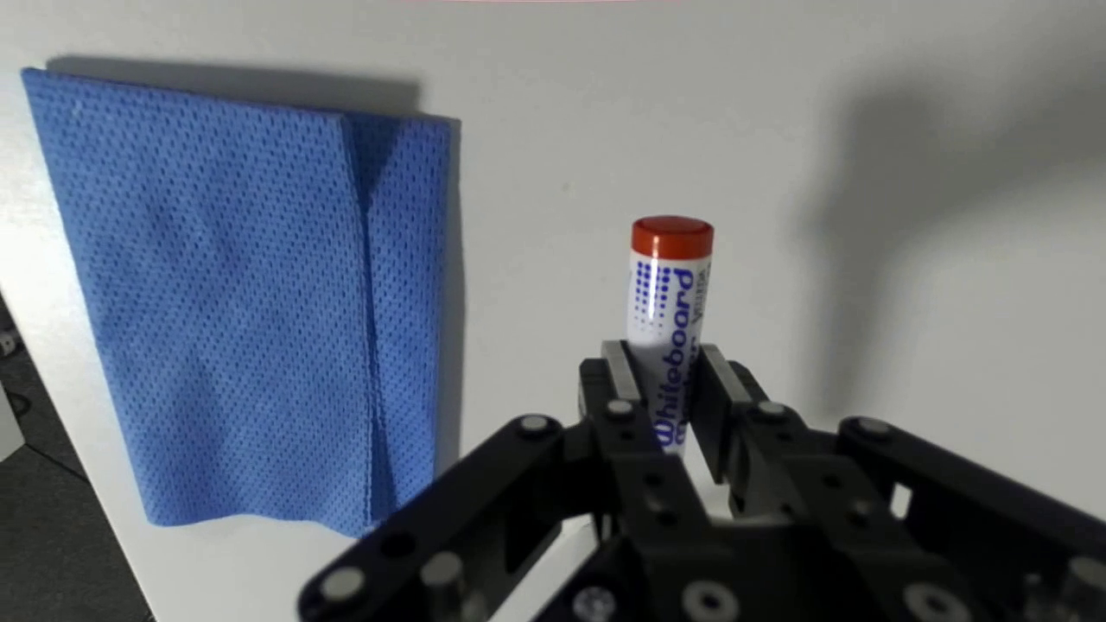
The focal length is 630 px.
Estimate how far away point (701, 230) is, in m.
0.148
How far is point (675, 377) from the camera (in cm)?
16.0
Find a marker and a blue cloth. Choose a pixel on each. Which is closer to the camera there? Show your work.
Marker: pixel (674, 238), depth ≈ 14.5 cm
Blue cloth: pixel (255, 212), depth ≈ 21.4 cm
Comparison: 14.5 < 21.4
Closer: marker
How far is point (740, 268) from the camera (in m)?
0.226
